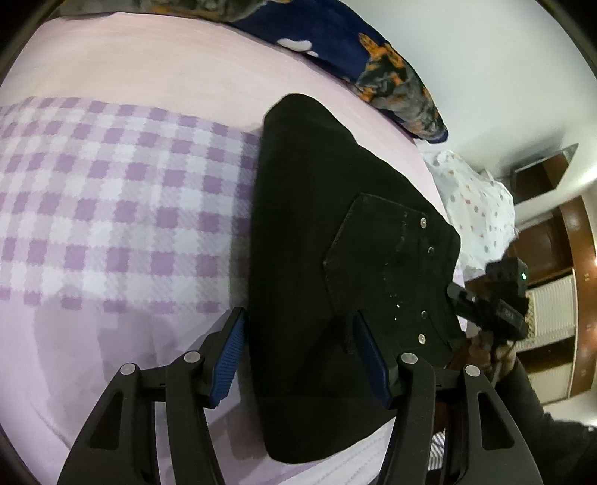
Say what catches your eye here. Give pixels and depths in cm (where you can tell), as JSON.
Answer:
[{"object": "navy dog-print cushion", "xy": [392, 71], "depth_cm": 30.5}, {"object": "bed", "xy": [112, 354]}, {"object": "black pants", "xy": [328, 239], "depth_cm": 14.3}]

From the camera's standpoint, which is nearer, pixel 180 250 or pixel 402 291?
pixel 180 250

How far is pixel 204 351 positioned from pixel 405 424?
7.3 centimetres

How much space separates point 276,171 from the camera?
141 millimetres

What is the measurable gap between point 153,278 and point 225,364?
57mm

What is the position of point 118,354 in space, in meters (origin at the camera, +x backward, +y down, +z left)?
(-0.074, 0.047, 0.084)

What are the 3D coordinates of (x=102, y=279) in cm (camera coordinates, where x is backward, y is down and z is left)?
(-7.9, 1.3, 9.4)

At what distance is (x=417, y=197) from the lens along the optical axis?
180 mm

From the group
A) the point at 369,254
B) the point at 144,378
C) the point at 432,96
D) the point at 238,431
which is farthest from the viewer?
the point at 432,96

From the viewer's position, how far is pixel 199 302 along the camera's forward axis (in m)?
0.111

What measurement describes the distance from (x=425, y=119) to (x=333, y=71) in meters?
0.286

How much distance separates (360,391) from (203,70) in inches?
11.25

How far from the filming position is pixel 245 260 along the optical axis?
0.136 metres

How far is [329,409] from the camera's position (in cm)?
11.0

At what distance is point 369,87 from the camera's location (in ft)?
1.139

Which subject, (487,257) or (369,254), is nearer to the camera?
(369,254)

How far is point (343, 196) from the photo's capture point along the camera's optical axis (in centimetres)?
15.5

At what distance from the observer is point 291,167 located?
0.465ft
